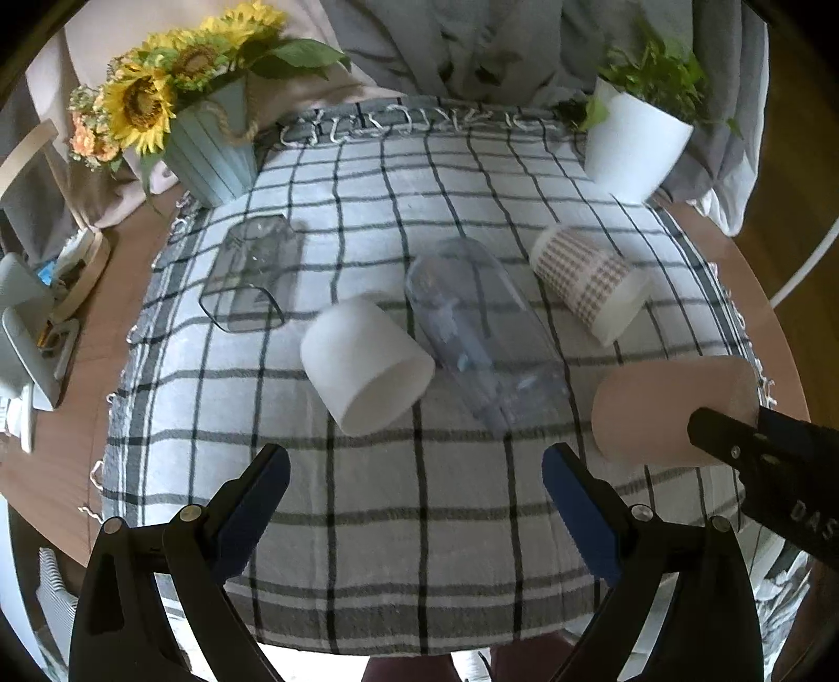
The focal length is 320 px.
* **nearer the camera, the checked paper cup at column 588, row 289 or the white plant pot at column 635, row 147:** The checked paper cup.
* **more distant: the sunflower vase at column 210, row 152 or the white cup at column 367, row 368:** The sunflower vase.
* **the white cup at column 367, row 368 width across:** 6 centimeters.
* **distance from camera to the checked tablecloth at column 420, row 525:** 18 centimeters.
